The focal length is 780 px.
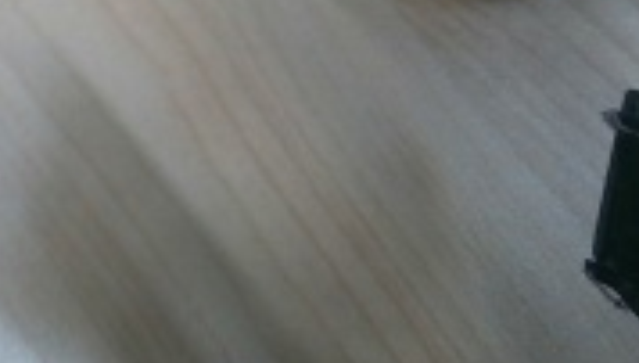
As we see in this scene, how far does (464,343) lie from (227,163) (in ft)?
0.155

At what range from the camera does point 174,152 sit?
0.125 metres

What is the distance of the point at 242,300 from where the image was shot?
12.7 centimetres

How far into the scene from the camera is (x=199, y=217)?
12.6 cm

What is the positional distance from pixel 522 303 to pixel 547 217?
15 mm

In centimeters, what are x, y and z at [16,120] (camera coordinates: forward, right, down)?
(12.1, -4.9, -1.0)

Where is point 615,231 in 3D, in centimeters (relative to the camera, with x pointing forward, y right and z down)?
(9.8, 3.4, 0.6)

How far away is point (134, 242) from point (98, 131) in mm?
19

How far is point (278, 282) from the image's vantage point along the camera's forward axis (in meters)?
0.128

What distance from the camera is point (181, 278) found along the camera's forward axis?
0.125 meters

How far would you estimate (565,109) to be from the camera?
13.6cm

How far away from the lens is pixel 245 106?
0.418 feet

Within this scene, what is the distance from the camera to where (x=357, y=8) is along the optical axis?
0.131 metres

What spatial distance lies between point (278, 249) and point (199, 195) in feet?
0.050

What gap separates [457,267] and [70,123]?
0.067m

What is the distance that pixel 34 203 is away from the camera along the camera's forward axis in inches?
4.79

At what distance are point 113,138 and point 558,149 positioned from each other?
0.073 m

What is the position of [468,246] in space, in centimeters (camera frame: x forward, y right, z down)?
(13.3, 2.4, 1.0)
